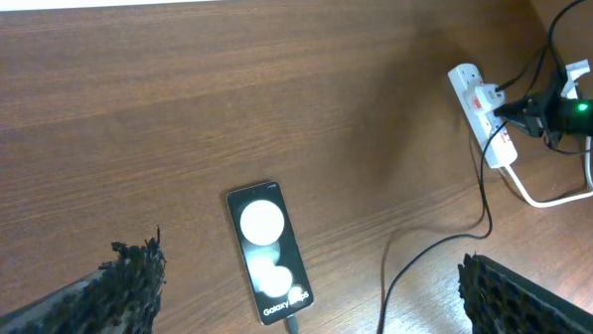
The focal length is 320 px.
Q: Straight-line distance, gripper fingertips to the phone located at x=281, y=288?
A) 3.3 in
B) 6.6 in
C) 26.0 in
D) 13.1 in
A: D
